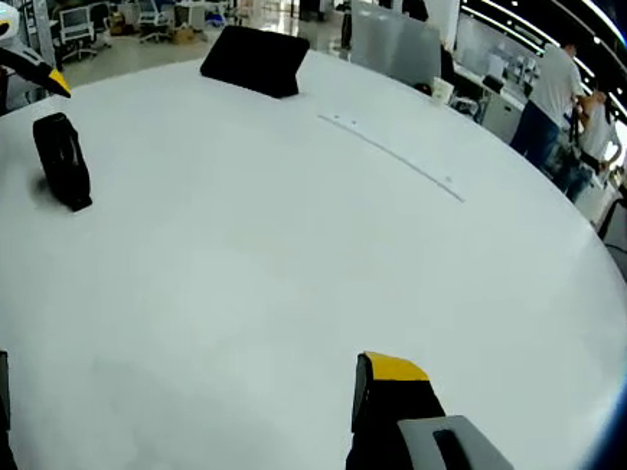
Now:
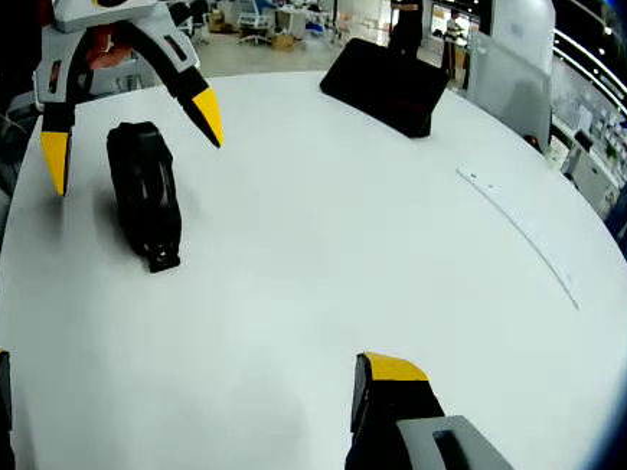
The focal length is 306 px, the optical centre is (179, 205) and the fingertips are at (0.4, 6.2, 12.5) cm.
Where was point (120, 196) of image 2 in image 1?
[46, 167]
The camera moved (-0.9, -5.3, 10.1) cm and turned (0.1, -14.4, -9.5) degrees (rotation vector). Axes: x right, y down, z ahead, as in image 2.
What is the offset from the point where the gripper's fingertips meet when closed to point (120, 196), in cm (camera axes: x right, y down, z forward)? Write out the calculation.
Same point in image 1: (46, 167)
Lens distortion: too large to triangulate
Depth by eye ≈ 23.3 cm
Right of the camera = (x - centre x) * depth / focal length = (120 - 179) * 23.3 / 306 = -4.5 cm
Down from the camera = (y - centre y) * depth / focal length = (196 - 205) * 23.3 / 306 = -0.7 cm
Offset = (right, down, depth) - fingertips = (-4.5, -0.7, 23.3) - (0.4, 6.2, 12.5) = (-4.9, -6.9, 10.8) cm
Would closing now pinch that exact spot? no
